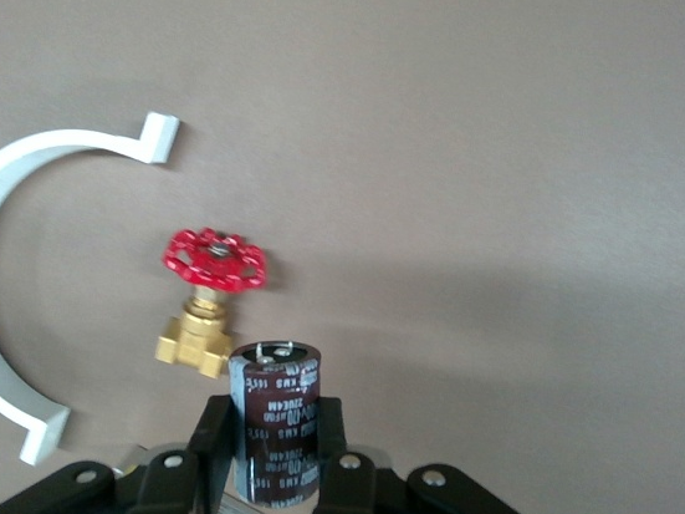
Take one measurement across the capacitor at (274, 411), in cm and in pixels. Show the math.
Physical size ≈ 5.1 cm
Edges: (274, 341), (274, 507)
Size in pixels = 507 - 341 = 166 px
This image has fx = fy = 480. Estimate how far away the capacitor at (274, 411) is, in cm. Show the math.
Distance = focal length × physical size / size in pixels = 480 × 5.1 / 166 = 14.7 cm
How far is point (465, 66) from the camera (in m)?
0.255
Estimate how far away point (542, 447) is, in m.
0.266
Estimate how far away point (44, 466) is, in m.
0.280
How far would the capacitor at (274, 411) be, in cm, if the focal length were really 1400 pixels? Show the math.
Distance = focal length × physical size / size in pixels = 1400 × 5.1 / 166 = 43.0 cm
